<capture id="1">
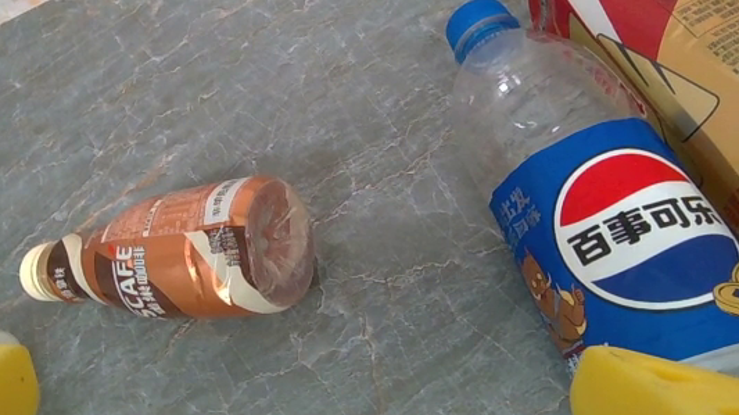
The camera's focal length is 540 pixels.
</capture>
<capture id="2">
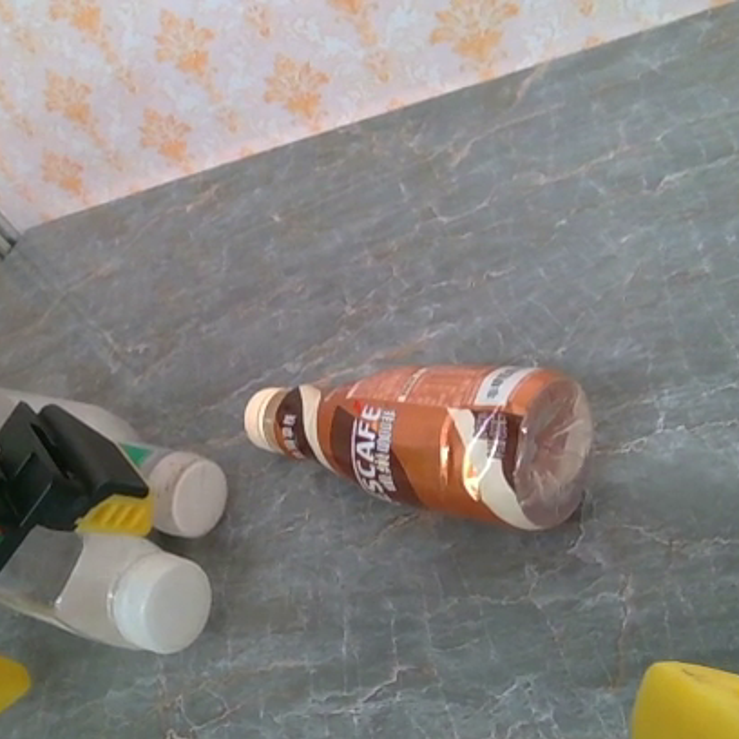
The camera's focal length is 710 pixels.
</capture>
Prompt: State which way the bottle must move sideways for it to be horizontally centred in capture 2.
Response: left

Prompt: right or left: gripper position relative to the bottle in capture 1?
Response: left

